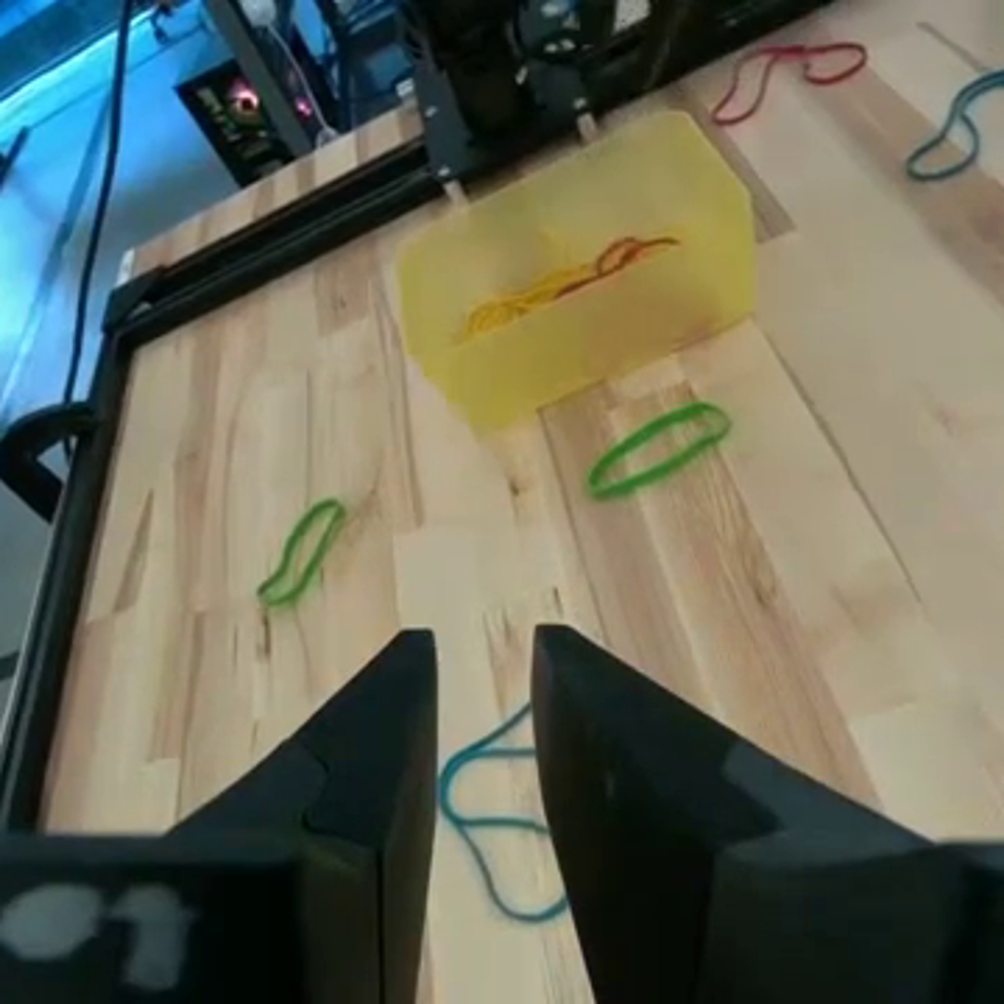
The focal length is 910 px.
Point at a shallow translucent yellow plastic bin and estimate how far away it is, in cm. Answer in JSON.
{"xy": [645, 185], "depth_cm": 53.9}
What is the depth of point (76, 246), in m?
3.382
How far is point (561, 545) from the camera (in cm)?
44.5
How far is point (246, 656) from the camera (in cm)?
49.6
